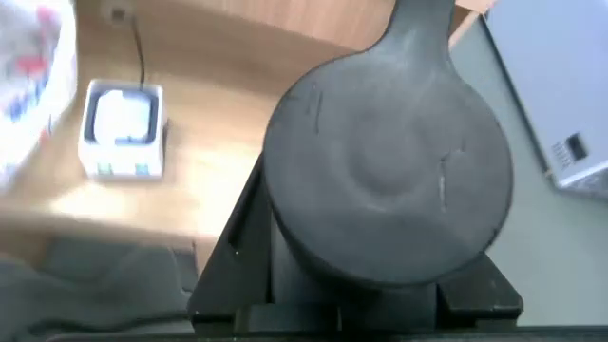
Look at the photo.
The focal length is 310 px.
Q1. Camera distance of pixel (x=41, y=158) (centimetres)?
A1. Pixel (x=41, y=158) lies at roughly 41.3 cm from the camera.

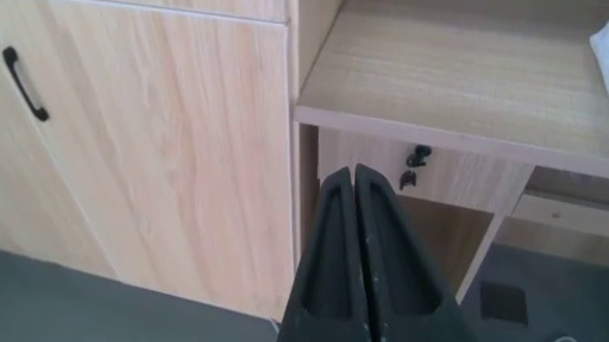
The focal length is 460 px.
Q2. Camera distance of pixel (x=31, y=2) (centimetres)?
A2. Pixel (x=31, y=2) lies at roughly 57.7 cm from the camera.

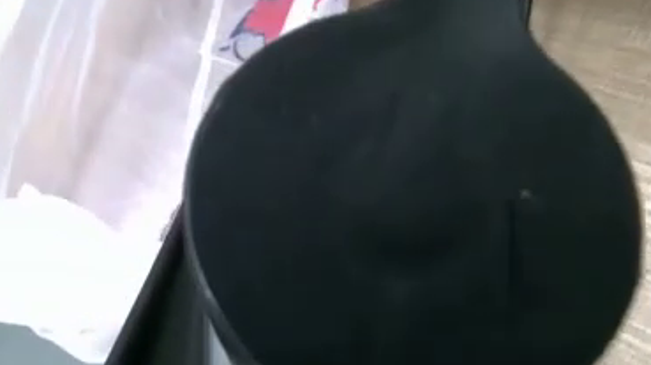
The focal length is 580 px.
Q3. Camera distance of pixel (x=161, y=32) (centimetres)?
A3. Pixel (x=161, y=32) lies at roughly 40.0 cm from the camera.

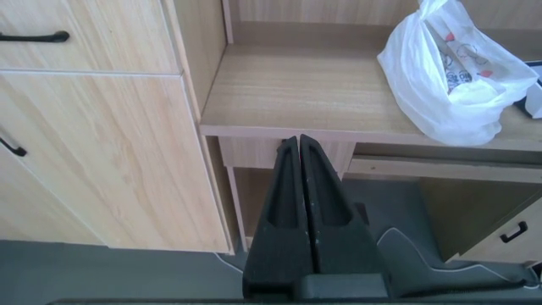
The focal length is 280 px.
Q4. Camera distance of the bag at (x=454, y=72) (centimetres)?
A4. The bag at (x=454, y=72) lies at roughly 64.2 cm from the camera.

